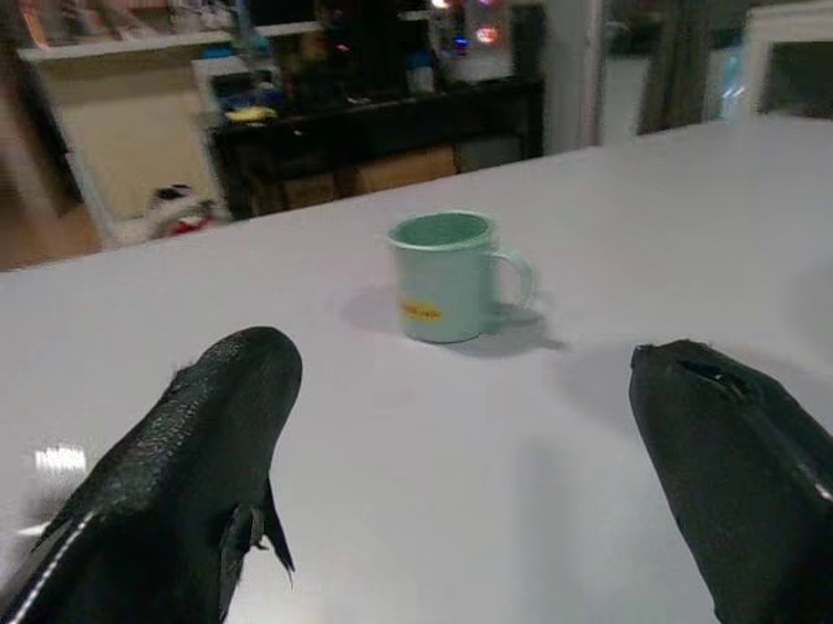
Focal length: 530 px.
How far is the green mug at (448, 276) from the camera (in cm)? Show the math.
Actual span ≈ 8.9 cm
Edges: (399, 284), (530, 265)
Span in pixels = √((530 - 399)² + (284 - 265)²) = 132 px
Depth = focal length × actual span / span in pixels = 530 × 8.9 / 132 = 35.7 cm
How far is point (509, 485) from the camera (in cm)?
25.6
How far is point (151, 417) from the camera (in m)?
0.07
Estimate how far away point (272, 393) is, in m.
0.09
